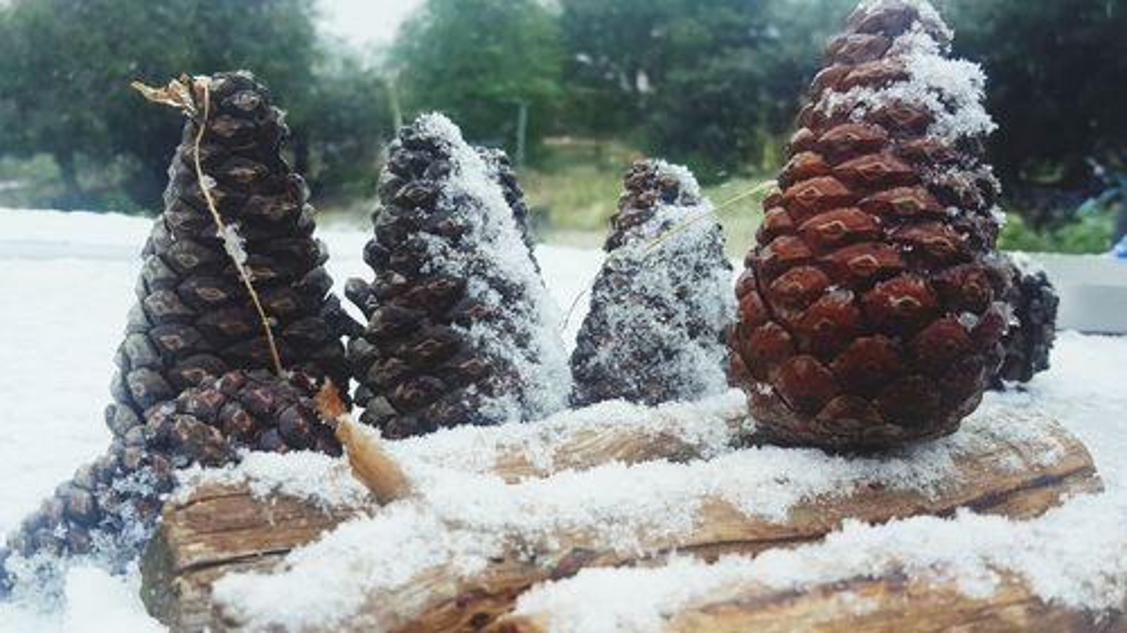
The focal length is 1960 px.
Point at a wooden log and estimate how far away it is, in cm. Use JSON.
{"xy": [720, 537], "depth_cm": 52.4}
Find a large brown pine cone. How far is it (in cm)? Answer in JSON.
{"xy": [206, 275], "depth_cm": 62.0}
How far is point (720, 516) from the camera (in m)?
0.529
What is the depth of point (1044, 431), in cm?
61.5
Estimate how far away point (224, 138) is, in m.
0.620
